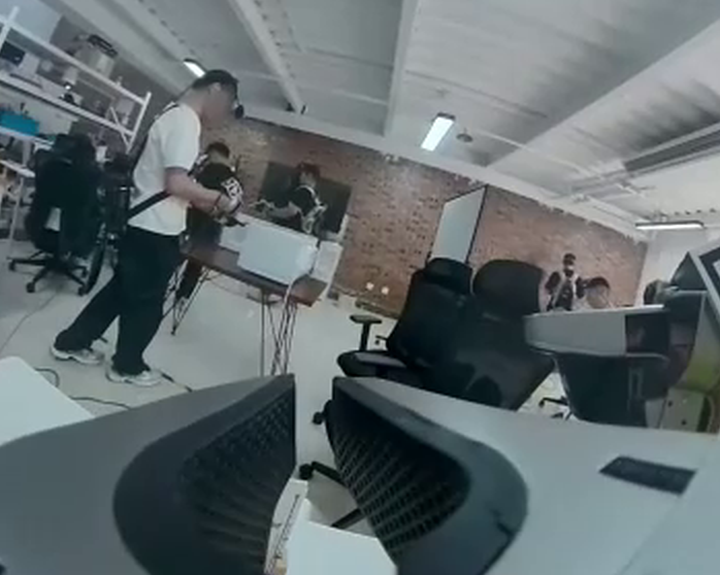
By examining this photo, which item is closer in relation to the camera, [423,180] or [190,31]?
[190,31]

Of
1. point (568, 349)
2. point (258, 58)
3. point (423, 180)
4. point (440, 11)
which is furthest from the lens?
point (423, 180)

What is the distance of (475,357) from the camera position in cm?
123.3

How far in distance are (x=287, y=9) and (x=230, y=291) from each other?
300.9cm

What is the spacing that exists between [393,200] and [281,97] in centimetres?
238.9

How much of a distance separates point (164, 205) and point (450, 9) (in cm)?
234.7

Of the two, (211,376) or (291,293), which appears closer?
(291,293)

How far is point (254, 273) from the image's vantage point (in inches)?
60.01

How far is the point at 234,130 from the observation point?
171.70 inches

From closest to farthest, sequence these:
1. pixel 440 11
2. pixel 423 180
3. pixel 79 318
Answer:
pixel 79 318
pixel 440 11
pixel 423 180

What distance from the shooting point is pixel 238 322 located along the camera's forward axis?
106.18 inches

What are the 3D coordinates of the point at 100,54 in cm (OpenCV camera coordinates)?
(-265.7, -226.6, 196.2)

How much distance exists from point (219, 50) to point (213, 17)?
0.813 metres

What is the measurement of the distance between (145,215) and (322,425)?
148.7 centimetres

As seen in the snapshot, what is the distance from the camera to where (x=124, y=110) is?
281.1cm

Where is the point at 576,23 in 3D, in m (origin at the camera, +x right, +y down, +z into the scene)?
(1.552, -1.675, 1.437)

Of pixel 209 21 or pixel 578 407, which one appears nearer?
pixel 578 407

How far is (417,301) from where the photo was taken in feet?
6.391

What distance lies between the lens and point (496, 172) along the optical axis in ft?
14.821

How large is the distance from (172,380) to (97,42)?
338.4cm

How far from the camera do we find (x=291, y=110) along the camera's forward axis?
14.124ft

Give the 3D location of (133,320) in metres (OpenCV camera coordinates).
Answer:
(-1.034, 0.195, 1.252)

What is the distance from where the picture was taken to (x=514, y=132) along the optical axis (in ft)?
11.183
